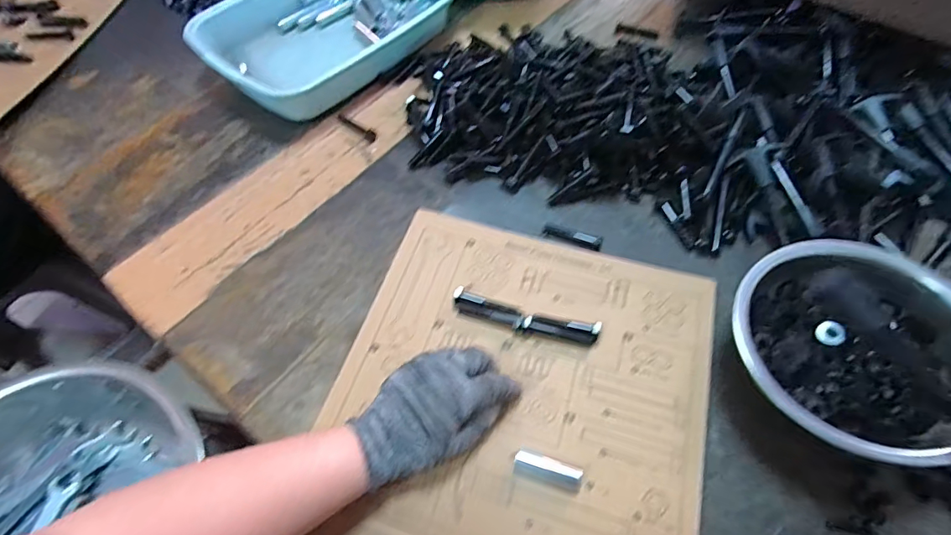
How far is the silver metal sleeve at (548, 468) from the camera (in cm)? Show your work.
Edges: (514, 459), (582, 482)
Actual size ~ 5.4 cm
Size in the image = sqrt((582 - 514)**2 + (482 - 459)**2) = 72 px
Focal length ~ 480 px
Depth = focal length * actual size / size in the image = 480 * 5.4 / 72 = 36.0 cm
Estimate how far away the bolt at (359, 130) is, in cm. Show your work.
Edges: (339, 114), (375, 141)
Actual size ~ 5.5 cm
Size in the image = sqrt((375 - 339)**2 + (141 - 114)**2) = 45 px
Depth = focal length * actual size / size in the image = 480 * 5.5 / 45 = 58.7 cm
